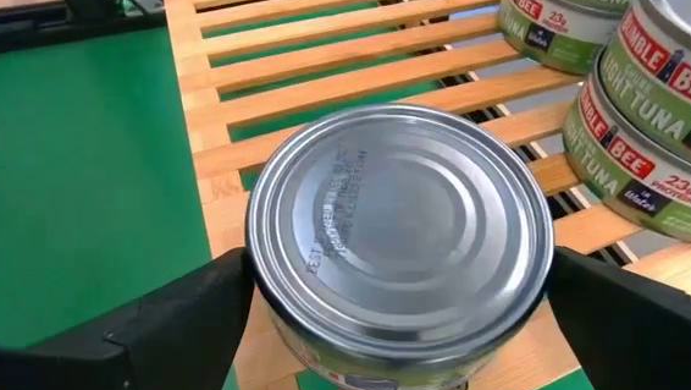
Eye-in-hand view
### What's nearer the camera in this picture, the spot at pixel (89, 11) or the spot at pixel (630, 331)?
the spot at pixel (630, 331)

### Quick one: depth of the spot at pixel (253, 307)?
0.130 meters

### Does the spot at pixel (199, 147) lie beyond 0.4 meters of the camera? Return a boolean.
false

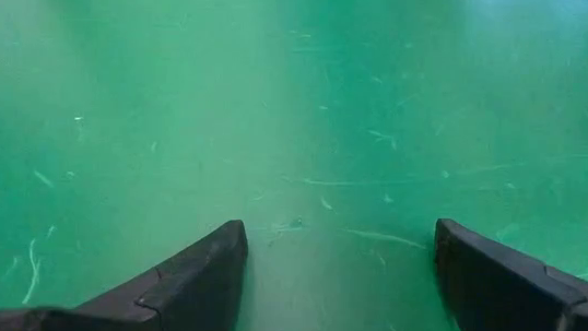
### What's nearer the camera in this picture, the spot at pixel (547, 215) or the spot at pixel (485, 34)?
the spot at pixel (547, 215)

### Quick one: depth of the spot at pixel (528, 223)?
0.108 meters

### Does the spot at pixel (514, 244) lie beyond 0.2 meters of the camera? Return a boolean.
false

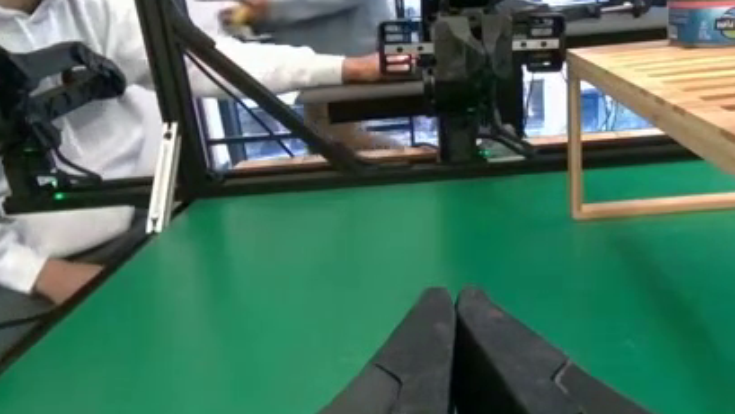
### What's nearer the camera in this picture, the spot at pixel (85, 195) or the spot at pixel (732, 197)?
the spot at pixel (732, 197)

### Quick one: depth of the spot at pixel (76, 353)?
0.445 meters

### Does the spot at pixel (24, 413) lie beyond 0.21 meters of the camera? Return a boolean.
true

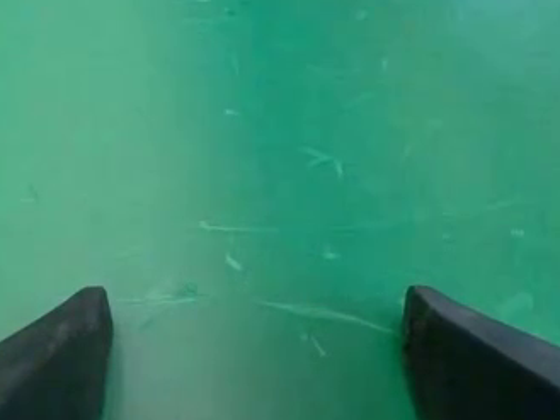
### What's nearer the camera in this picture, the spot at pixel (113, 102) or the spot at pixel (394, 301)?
the spot at pixel (394, 301)

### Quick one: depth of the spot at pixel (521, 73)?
0.160 meters

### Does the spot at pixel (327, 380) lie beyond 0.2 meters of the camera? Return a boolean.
false

